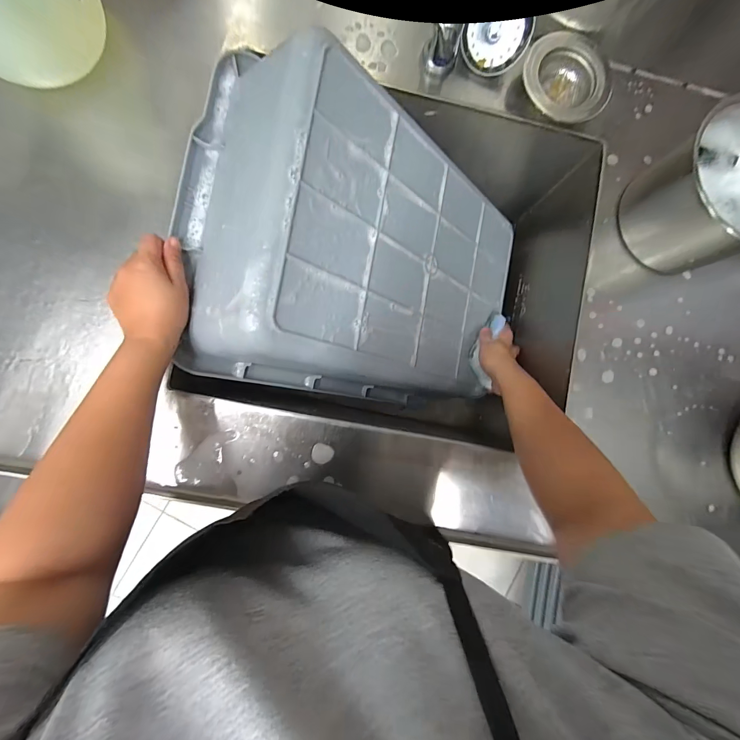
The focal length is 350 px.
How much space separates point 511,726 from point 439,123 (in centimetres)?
62.6

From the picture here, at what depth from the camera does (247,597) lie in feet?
0.605

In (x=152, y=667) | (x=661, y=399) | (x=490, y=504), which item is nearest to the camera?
(x=152, y=667)

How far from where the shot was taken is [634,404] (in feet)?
1.421

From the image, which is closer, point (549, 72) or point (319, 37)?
point (319, 37)

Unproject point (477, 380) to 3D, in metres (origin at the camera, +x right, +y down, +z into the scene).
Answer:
(0.172, 0.016, 0.554)

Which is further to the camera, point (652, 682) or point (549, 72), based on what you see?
point (549, 72)

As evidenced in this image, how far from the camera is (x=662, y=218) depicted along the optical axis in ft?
1.323

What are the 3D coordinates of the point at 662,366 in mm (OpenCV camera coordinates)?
(368, -5, 435)

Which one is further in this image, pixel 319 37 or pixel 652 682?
pixel 319 37

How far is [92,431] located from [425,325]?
361mm

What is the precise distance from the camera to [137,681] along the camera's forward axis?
0.472 ft

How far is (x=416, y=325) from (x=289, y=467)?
231 millimetres

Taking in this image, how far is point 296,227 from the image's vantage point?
31.4cm

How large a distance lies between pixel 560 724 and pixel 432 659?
0.047m

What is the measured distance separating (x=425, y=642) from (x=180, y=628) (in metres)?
0.111

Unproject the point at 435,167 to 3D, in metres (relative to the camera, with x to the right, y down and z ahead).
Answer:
(0.084, -0.259, 0.443)

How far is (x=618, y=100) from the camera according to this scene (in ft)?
1.500

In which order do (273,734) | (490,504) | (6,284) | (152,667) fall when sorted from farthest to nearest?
1. (490,504)
2. (6,284)
3. (152,667)
4. (273,734)

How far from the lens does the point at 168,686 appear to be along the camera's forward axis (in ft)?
0.469

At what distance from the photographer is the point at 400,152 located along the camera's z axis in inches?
15.61

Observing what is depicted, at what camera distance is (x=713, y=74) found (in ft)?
1.527

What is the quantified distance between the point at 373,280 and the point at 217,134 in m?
0.245
